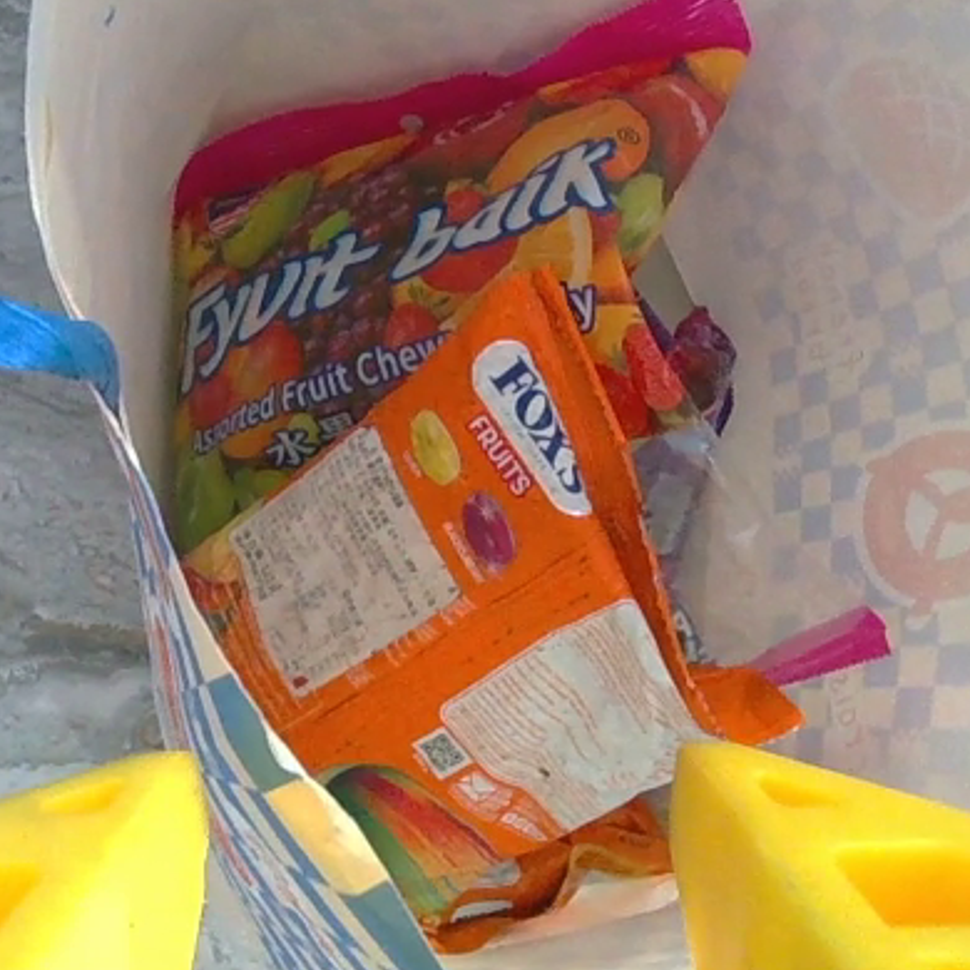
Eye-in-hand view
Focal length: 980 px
in the photo, does the orange-white packet @ (x=458, y=580) have to go down or up to get to the pink-edged candy bag @ (x=359, y=232)? Answer: up
Going sideways, which direction moves the gripper toward the pink-edged candy bag @ (x=359, y=232): right or left? Answer: left
